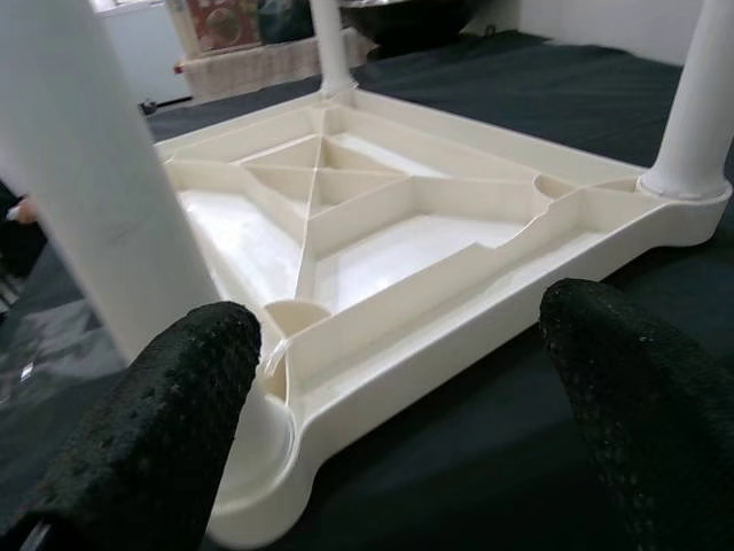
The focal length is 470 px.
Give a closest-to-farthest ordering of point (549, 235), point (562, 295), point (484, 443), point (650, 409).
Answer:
point (650, 409), point (562, 295), point (484, 443), point (549, 235)

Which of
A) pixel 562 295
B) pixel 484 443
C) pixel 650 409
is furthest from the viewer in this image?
pixel 484 443

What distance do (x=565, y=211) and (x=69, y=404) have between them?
310 millimetres

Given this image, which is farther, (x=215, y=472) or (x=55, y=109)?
(x=55, y=109)

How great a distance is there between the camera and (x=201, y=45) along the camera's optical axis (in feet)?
3.79

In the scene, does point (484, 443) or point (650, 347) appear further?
point (484, 443)

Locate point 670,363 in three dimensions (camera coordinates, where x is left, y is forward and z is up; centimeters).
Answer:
(-4.2, 6.5, -1.3)

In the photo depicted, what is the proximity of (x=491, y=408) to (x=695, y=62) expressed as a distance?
0.681ft

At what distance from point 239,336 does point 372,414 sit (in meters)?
0.12

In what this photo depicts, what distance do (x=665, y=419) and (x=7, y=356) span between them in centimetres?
37.6

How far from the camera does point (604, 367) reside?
77mm

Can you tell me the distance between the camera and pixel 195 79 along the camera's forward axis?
3.818 ft

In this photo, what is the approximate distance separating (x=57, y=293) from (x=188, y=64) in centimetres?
96.0

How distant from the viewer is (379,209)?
1.060 ft

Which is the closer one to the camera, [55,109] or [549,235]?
[55,109]

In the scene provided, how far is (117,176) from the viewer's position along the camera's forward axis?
12.2cm

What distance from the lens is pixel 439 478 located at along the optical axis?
0.649ft

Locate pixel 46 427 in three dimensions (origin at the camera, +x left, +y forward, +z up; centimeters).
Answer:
(17.6, 25.2, -8.3)

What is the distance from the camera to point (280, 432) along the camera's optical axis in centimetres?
17.9

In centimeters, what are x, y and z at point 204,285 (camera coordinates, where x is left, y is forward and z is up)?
(5.2, 14.6, -0.4)

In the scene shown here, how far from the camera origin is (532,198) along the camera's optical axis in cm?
30.1

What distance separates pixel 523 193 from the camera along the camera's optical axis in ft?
1.00

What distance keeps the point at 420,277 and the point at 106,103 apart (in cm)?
15.3
